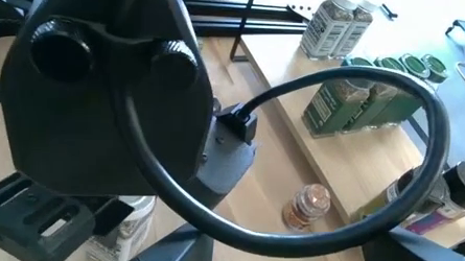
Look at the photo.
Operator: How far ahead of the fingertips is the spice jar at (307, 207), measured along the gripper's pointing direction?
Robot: 0.240 metres
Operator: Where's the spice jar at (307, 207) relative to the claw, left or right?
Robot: right
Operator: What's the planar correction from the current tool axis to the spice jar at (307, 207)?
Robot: 0.045 metres right / 0.114 metres down
